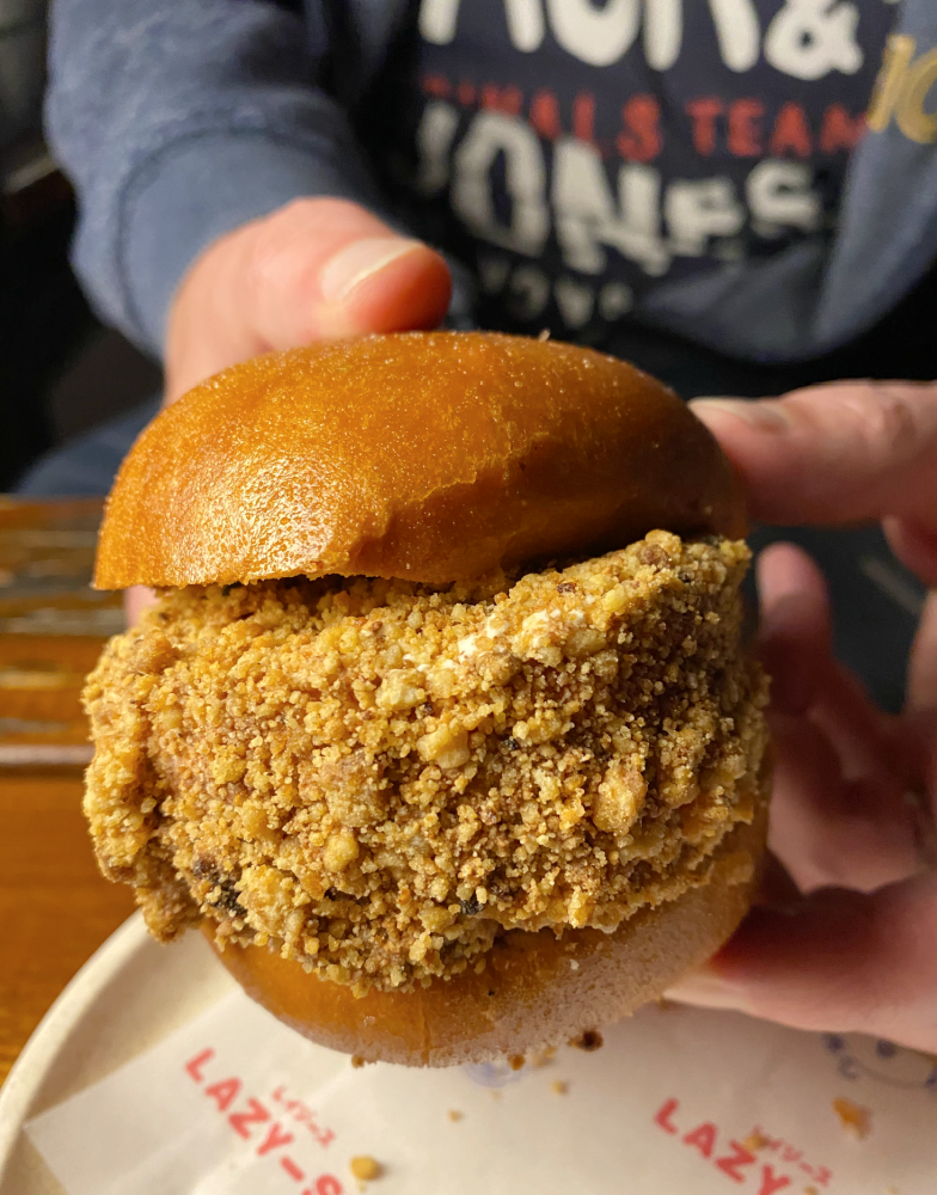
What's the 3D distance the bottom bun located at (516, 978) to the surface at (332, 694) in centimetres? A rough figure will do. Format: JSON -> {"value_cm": 5}
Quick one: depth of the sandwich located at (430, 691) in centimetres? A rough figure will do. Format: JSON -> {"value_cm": 18}
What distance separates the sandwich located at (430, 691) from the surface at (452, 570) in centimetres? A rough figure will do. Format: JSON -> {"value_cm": 2}
